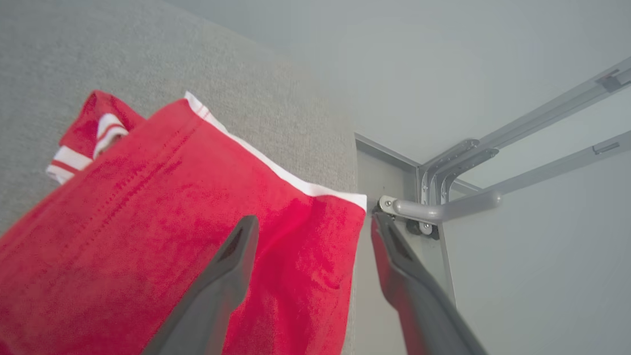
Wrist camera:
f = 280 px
<question>Which sits closer to the camera, point (61, 108) or point (209, 52), in this frame?</question>
<answer>point (61, 108)</answer>
<question>Tell me which of point (141, 26) and point (293, 86) is more distant from the lens.</question>
<answer>point (293, 86)</answer>
<question>What is the depth value of point (45, 99)? Round it.</question>
<answer>17 centimeters</answer>
<question>I want to know how far point (141, 26) is from point (293, 86). Round it.</question>
<answer>15 centimeters</answer>
<question>Given 10 centimeters, is point (180, 41) nearer the camera than that?</question>
<answer>nope</answer>
<question>How far is point (61, 108) located from point (209, 52)? Round it.</question>
<answer>13 centimeters</answer>
